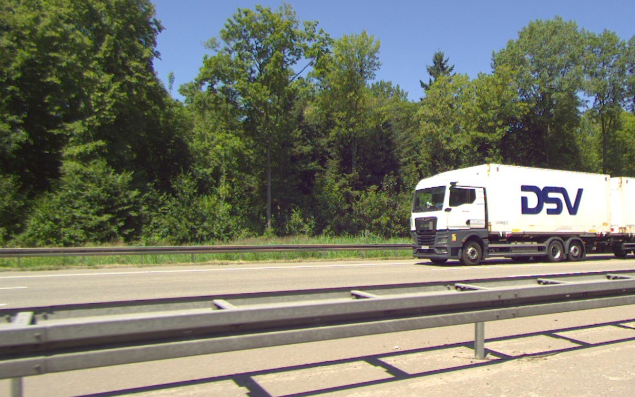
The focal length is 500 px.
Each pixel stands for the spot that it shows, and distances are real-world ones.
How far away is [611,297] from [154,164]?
45434 mm

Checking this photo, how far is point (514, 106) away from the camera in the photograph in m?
64.4

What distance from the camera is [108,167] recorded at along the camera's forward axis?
37.9m

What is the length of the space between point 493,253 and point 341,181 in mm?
28578

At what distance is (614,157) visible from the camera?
63.5m

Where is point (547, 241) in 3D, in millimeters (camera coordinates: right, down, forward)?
(10175, 1807, 21261)

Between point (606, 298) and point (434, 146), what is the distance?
48.8 m

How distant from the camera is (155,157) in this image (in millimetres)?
47553

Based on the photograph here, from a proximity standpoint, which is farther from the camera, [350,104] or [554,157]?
[554,157]

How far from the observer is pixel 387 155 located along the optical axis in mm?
55478

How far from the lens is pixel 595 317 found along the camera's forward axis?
6902 millimetres

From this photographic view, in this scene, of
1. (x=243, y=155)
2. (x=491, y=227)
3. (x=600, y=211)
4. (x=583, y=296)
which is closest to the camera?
(x=583, y=296)

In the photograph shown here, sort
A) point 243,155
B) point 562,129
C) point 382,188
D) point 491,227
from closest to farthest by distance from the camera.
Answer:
point 491,227 → point 243,155 → point 382,188 → point 562,129

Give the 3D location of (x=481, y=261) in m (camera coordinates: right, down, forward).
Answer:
(6.36, 2.36, 18.91)

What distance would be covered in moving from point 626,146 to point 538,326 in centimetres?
7131

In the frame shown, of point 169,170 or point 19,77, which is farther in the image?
point 169,170

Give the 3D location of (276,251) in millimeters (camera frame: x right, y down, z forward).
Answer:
(-1940, 2488, 25285)

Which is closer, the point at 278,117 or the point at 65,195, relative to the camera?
the point at 65,195

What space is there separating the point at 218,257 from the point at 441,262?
30.4 feet

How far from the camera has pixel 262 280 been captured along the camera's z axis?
12269 millimetres

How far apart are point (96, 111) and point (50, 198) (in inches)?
247

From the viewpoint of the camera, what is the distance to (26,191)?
4297 cm

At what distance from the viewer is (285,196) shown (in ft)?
149
